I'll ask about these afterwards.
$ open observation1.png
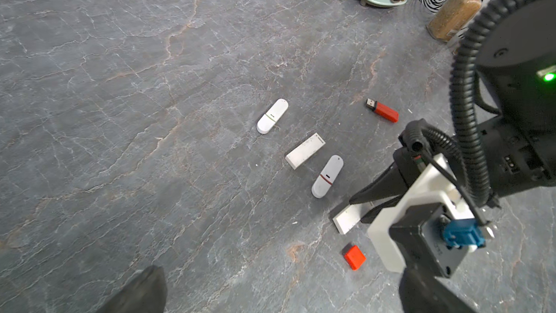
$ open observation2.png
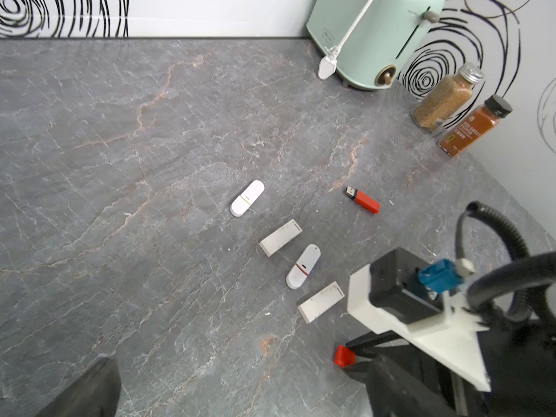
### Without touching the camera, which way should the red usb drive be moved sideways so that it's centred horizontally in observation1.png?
left

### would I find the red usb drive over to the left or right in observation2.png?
right

